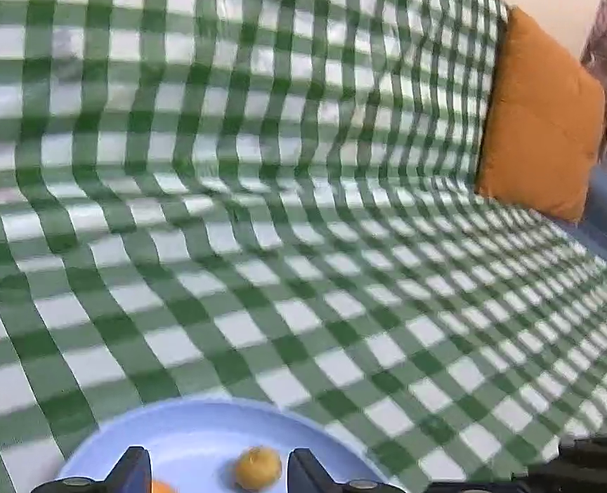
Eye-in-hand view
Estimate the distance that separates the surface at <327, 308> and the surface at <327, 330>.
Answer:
Approximately 3.0 cm
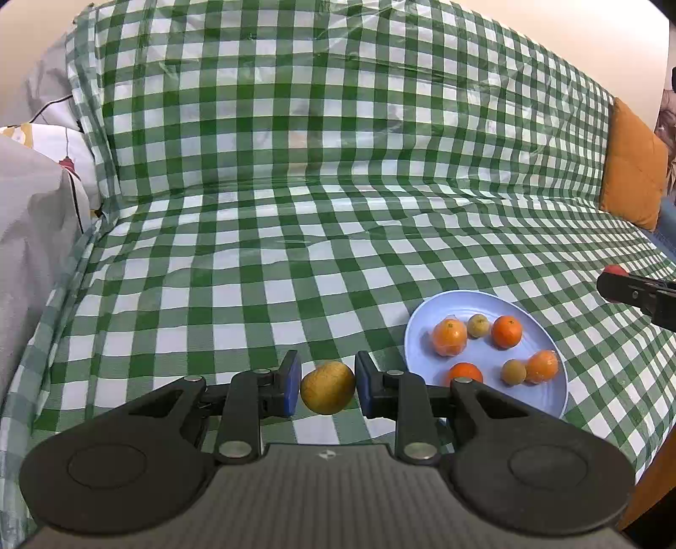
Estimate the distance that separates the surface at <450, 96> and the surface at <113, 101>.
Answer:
Approximately 63.6 cm
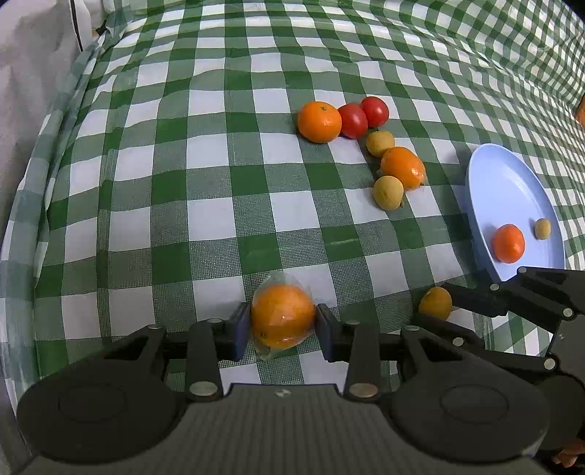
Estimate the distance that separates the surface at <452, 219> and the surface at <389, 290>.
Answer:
Approximately 10.5 cm
